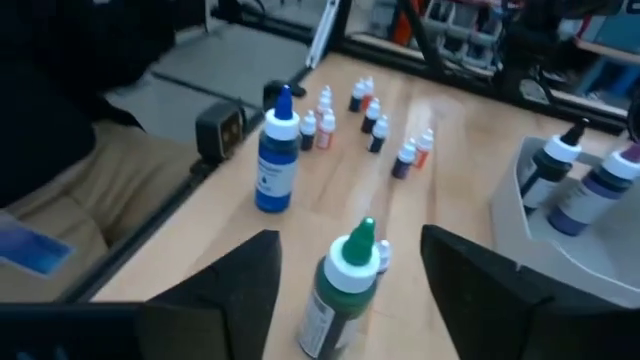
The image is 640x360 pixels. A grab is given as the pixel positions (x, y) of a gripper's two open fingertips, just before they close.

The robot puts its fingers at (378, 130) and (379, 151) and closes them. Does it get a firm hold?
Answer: Yes

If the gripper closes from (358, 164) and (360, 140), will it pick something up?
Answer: No

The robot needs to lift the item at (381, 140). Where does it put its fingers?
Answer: [[356, 139], [394, 140]]

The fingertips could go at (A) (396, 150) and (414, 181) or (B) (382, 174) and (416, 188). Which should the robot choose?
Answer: A

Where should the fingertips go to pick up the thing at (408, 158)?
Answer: [[387, 159], [418, 171]]

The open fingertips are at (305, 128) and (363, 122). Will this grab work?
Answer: No

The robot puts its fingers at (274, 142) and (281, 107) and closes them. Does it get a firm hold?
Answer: Yes

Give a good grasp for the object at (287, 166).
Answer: [[237, 118], [325, 131]]

